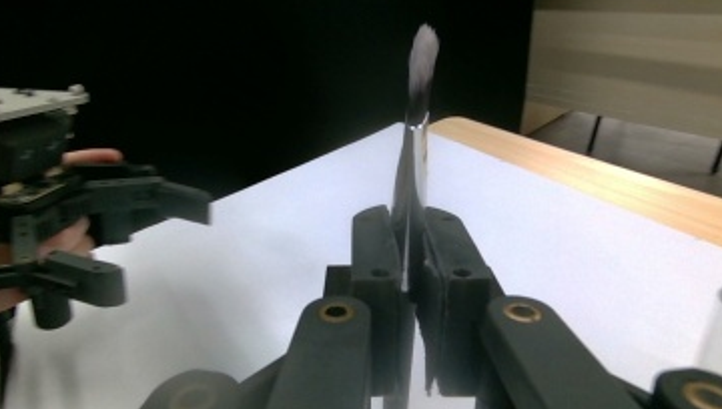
The spot at (117, 279) has a depth from the camera of 9 inches.
The spot at (658, 211) is at a depth of 16 inches.
The actual distance between the spot at (620, 143) and the spot at (512, 125) is close to 29 inches.
The distance between the lens and the spot at (652, 169) is 64 inches.
